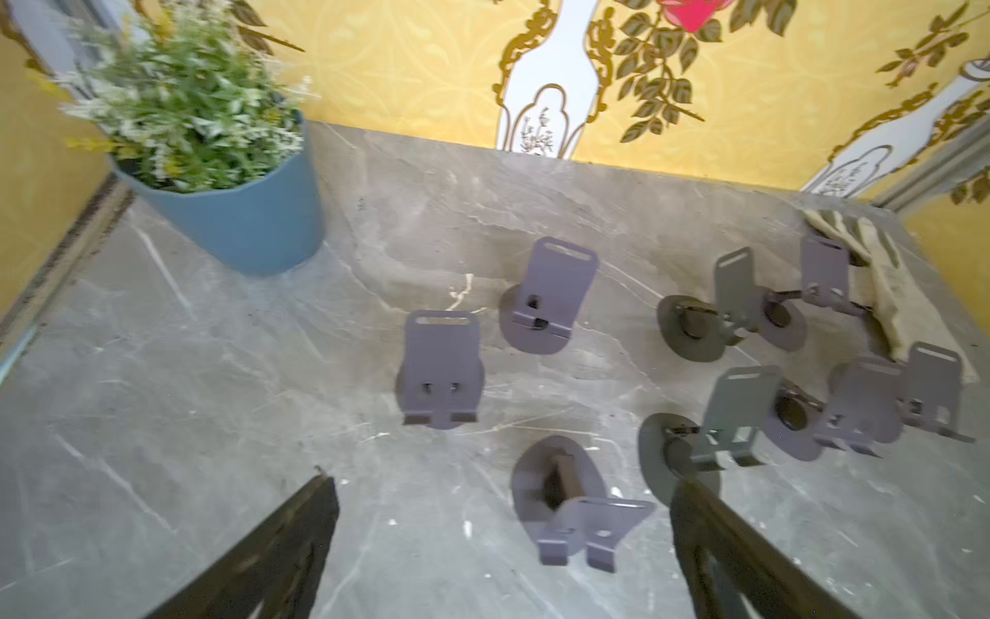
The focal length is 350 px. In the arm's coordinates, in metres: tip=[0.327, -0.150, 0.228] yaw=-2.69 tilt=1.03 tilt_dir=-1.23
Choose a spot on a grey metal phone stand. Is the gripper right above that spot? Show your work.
Grey metal phone stand: at (572, 519)
Spot straight below the gripper: (448, 518)
Offset right in the image ≈ 0.080 m
Offset up in the image ≈ -0.002 m
Image right, in the arm's axes = (cos(yaw), sin(yaw)) = (cos(-2.69), sin(-2.69)) = (-0.900, -0.436)
Image up, in the arm's axes = (-sin(yaw), cos(yaw)) = (0.436, -0.900)
Move = offset right × image right + offset up × image up = 0.080 × (-0.900, -0.436) + (-0.002) × (0.436, -0.900) = (-0.073, -0.033) m
Goal = tip + move = (0.327, -0.150) + (-0.073, -0.033) = (0.254, -0.183) m
Distance to move = √((-0.073)² + (-0.033)²) = 0.080 m
Lined up (within 0.02 m)? 0.080 ≥ 0.02, so no
